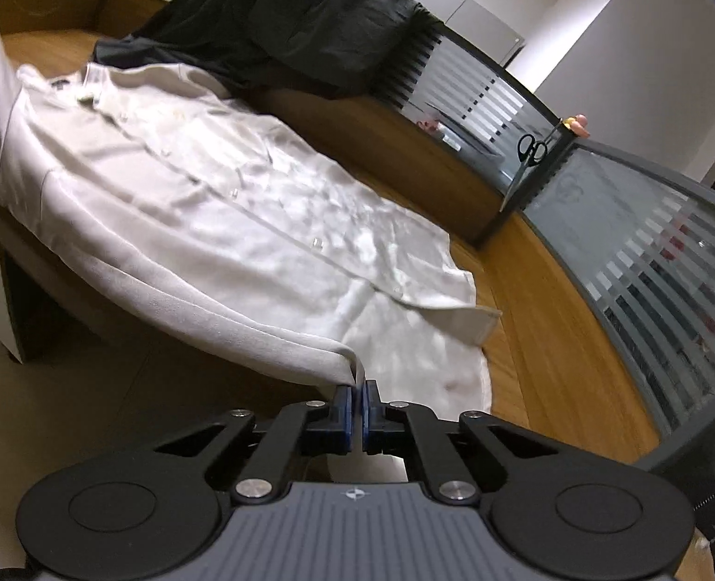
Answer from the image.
Prompt: How far is the shirt seen at (233, 208) away from the table seen at (540, 343) (cm)?
Response: 39.2 cm

Prompt: Where along the depth axis is the table seen at (540, 343), counting from the camera (cm)?
Response: 40.4 cm

Prompt: What's the camera depth reading for the shirt seen at (233, 208) (cm)?
Response: 30.9 cm

Prompt: distance camera the point at (190, 242)
In cm, please.
Response: 23.2 cm

Prompt: Which of the point at (453, 527) or the point at (561, 355) is the shorter distance from the camera?
Response: The point at (453, 527)

Prompt: Compare the depth of the point at (394, 262) and the point at (161, 227). Which is farther?
Response: The point at (394, 262)

